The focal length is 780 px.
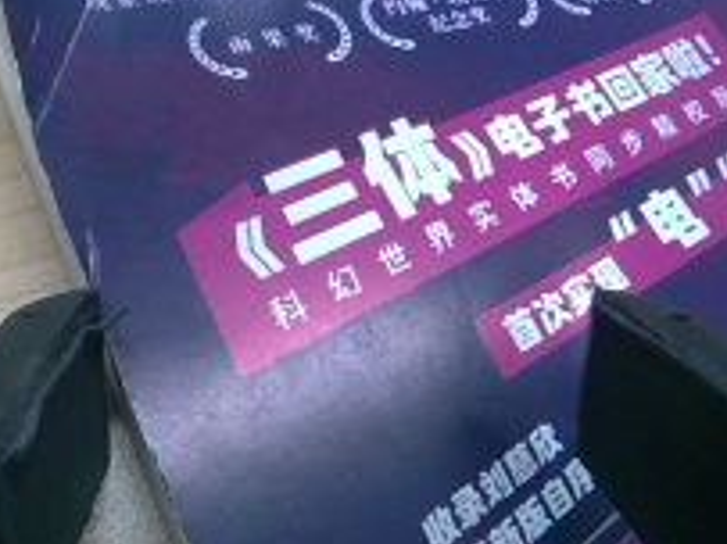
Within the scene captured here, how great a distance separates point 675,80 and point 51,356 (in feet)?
0.45

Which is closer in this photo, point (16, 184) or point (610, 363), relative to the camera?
point (610, 363)

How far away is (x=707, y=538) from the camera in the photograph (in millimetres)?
76

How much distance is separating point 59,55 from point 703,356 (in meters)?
0.10

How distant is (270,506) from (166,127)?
5.9 cm

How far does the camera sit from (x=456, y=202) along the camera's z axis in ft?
0.42

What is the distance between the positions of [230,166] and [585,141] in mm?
67

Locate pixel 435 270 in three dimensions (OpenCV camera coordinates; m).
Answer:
(0.011, 0.000, 0.122)

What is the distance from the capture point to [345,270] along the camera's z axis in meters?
0.12

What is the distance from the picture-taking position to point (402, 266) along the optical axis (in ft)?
0.39

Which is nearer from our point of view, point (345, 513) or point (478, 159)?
point (345, 513)

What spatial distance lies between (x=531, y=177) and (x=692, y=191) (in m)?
0.03

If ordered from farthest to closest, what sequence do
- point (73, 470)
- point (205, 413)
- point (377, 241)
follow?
point (377, 241)
point (205, 413)
point (73, 470)

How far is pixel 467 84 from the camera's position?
14.4 cm

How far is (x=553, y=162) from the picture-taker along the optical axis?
0.464ft

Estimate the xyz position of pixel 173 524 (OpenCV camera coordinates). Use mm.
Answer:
(-24, 32, 94)

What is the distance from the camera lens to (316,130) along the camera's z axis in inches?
4.99

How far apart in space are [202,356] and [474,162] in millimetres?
60

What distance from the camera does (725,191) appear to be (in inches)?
5.99

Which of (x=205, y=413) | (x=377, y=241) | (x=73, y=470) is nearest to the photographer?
(x=73, y=470)

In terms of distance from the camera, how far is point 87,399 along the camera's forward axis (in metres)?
0.08

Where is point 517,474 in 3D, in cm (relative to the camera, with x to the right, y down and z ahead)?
(2.1, 2.8, 11.0)

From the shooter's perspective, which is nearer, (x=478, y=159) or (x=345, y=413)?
(x=345, y=413)
